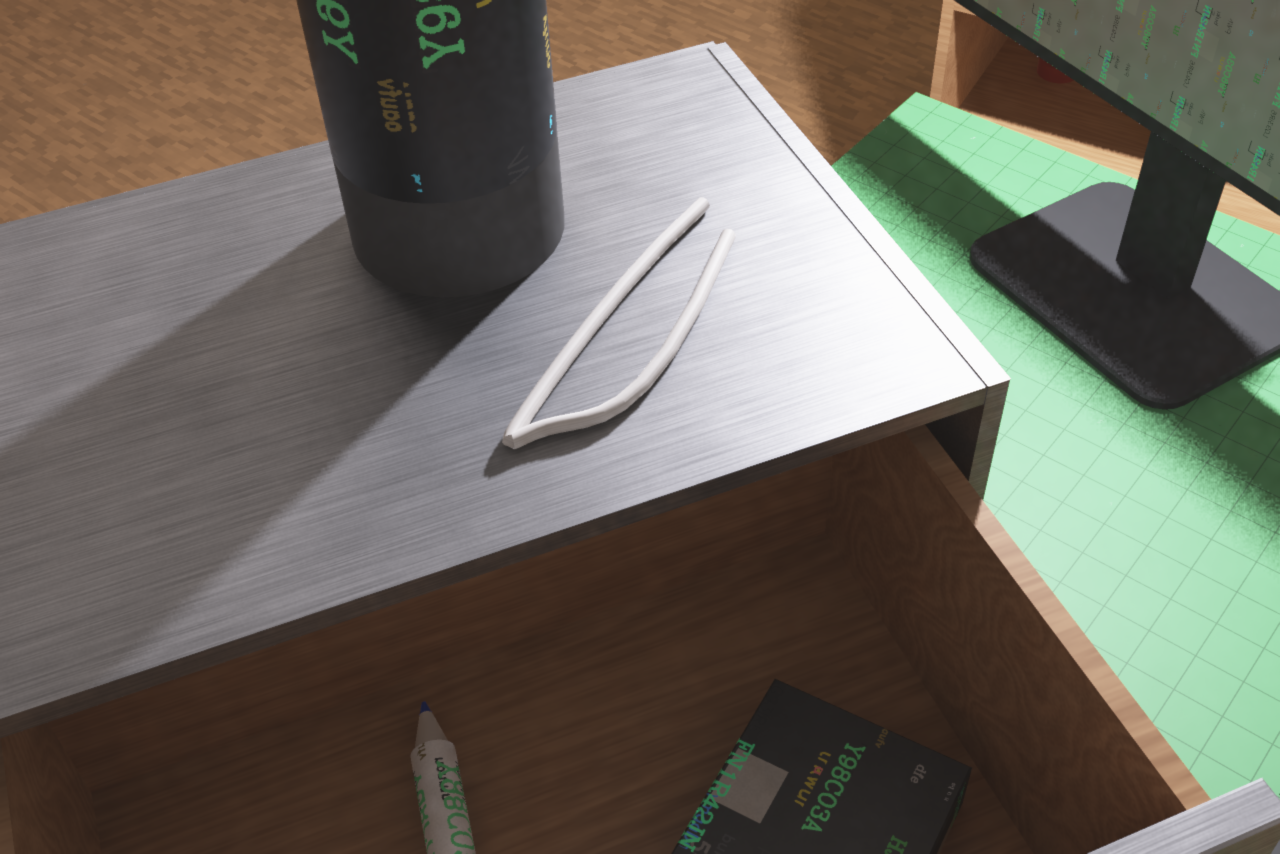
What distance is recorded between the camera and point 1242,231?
1.17m

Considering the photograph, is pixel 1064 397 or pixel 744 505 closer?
pixel 744 505

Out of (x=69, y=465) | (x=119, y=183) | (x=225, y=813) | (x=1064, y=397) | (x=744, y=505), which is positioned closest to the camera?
(x=69, y=465)

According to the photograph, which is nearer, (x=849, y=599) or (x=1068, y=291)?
(x=849, y=599)

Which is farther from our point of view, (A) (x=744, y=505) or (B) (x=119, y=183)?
(B) (x=119, y=183)

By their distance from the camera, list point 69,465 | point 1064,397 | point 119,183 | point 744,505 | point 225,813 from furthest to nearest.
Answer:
point 119,183 > point 1064,397 > point 744,505 > point 225,813 > point 69,465

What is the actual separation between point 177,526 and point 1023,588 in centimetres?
25.5

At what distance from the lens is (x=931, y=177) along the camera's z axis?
122.5cm

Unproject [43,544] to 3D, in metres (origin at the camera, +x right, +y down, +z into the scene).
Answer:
(-0.174, 0.034, 0.419)

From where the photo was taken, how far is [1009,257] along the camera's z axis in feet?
3.73

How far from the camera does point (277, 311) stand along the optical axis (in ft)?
1.59

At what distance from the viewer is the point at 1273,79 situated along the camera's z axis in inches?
36.11

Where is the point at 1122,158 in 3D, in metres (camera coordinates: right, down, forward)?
(0.551, -0.307, 1.640)

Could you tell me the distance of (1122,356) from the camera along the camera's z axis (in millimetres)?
1057

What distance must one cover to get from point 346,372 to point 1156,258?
0.80m

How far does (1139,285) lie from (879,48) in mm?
1492

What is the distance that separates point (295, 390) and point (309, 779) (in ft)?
0.50

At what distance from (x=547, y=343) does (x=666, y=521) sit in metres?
0.10

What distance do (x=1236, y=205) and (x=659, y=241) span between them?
1.27 m

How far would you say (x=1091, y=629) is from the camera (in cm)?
90.5

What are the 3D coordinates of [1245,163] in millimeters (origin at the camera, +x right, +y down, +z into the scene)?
(407, -177, 965)

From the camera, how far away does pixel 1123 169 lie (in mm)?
1626

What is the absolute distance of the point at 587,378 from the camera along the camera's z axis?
458 millimetres
